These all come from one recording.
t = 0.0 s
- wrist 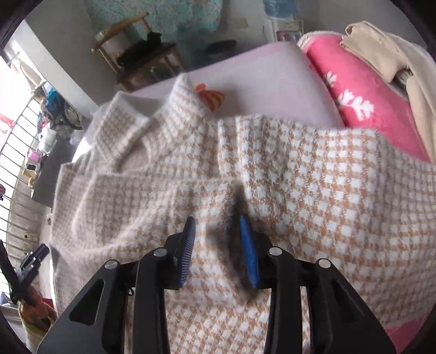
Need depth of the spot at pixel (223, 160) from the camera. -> 16.0 centimetres
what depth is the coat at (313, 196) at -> 11.1 centimetres
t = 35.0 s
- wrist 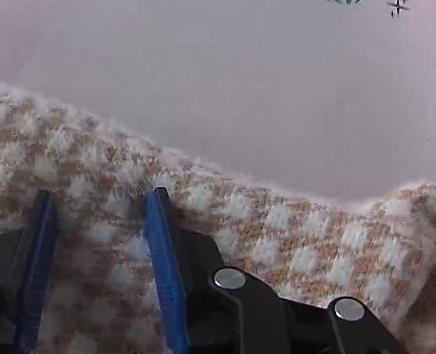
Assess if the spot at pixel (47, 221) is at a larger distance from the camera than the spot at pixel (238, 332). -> Yes
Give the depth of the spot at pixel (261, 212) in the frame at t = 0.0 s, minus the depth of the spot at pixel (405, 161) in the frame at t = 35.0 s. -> -5.2 centimetres
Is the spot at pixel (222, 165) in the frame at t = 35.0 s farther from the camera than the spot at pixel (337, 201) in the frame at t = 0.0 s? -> Yes
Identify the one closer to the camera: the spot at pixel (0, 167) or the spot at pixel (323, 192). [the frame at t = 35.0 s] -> The spot at pixel (0, 167)
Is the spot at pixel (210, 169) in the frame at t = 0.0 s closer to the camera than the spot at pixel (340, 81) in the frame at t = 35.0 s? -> Yes
